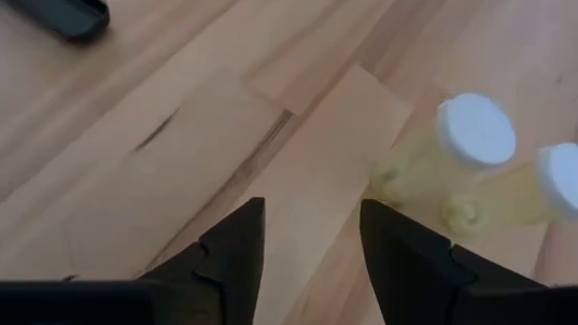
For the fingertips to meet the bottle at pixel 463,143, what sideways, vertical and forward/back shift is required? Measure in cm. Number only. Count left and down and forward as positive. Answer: -4.8, -2.1, 1.2
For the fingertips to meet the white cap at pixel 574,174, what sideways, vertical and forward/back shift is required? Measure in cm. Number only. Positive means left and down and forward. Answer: -9.1, -0.9, 1.5
